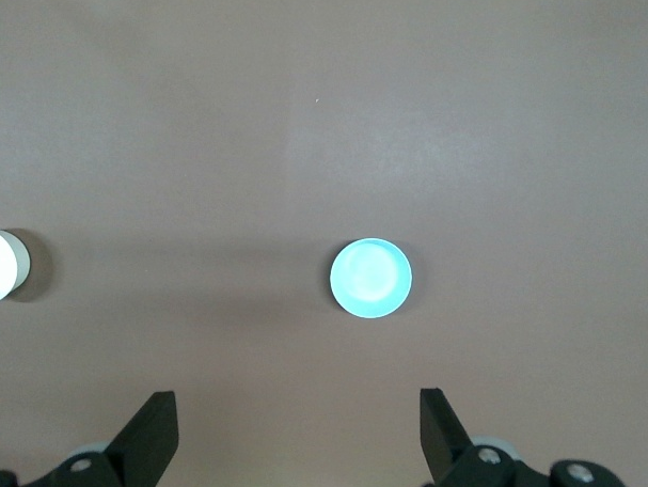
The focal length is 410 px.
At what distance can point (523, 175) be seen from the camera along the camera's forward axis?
2.061 feet

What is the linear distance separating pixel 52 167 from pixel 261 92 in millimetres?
346

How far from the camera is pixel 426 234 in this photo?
2.108 ft

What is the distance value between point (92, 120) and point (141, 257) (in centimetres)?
22.4

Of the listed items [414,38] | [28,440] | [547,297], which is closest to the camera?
[414,38]

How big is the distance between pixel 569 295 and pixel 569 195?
15.7 cm

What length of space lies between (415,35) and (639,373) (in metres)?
0.644

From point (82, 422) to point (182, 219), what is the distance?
386 millimetres

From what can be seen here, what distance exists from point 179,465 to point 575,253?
73.7 centimetres

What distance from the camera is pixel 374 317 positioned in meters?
0.626

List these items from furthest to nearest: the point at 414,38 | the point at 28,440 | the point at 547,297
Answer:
the point at 28,440 → the point at 547,297 → the point at 414,38

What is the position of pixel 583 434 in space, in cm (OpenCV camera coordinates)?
(43.2, 31.7, 67.7)

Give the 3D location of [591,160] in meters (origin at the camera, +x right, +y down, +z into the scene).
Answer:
(0.409, -0.126, 0.623)

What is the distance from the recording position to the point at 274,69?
0.617 meters

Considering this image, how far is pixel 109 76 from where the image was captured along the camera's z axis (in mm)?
624

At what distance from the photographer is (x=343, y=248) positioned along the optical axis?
648 mm

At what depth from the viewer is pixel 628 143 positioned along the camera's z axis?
0.619 m

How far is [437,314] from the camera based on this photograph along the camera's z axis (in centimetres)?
65.7

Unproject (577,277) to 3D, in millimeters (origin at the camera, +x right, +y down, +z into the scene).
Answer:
(399, 53, 645)

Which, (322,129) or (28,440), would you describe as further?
(28,440)

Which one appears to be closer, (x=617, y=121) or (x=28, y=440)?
(x=617, y=121)

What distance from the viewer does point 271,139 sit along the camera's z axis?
2.067ft

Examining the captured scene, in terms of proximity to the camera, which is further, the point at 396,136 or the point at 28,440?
the point at 28,440
